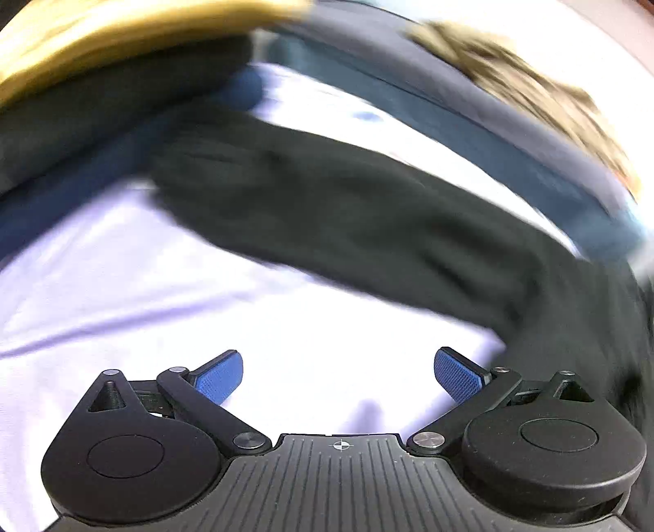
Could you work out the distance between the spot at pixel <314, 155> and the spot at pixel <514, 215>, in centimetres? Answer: 22.5 cm
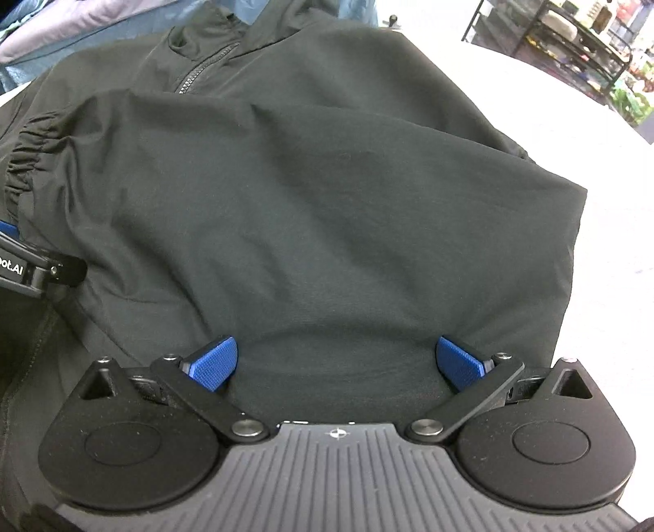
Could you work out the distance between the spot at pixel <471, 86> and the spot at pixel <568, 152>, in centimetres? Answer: 11.3 cm
